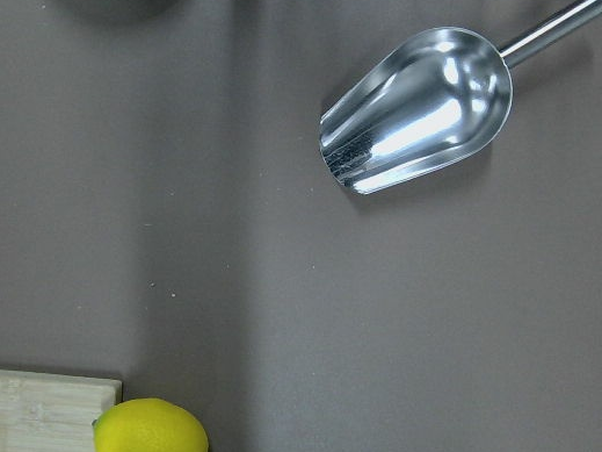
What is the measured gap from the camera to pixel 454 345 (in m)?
0.433

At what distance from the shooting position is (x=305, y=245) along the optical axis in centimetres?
43.7

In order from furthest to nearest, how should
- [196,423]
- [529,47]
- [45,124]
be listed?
[45,124] → [196,423] → [529,47]

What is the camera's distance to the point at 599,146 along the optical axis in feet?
1.398

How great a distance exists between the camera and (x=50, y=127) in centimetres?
44.3

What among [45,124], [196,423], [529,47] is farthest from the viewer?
[45,124]

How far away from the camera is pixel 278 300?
0.438m

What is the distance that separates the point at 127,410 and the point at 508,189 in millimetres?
341

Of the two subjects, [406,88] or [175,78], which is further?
[175,78]

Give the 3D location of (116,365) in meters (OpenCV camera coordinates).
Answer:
(-0.153, 0.115, 0.444)

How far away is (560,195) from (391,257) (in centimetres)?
14.3

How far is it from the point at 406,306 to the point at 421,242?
0.174ft

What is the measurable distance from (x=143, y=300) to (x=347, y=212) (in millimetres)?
183

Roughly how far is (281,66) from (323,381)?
0.258 m

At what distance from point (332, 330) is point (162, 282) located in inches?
5.69

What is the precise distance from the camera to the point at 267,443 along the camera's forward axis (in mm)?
441

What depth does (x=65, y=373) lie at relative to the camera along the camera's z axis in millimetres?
446

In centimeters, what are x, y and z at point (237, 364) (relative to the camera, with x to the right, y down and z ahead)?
(-5.2, 11.3, 44.1)

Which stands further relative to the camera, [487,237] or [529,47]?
[487,237]

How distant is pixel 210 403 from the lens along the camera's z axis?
44.2 cm

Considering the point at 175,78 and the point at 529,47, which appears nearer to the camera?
the point at 529,47

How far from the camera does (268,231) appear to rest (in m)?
0.438

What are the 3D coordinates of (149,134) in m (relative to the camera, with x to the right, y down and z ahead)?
(-0.125, -0.076, 0.440)
